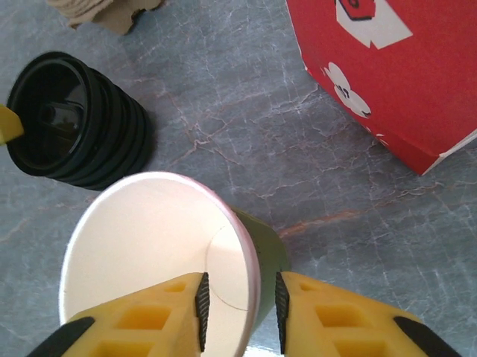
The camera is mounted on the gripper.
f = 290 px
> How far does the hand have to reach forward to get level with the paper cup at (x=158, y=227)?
About 53 mm, forward only.
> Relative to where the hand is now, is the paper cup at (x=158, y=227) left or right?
I'm going with left.
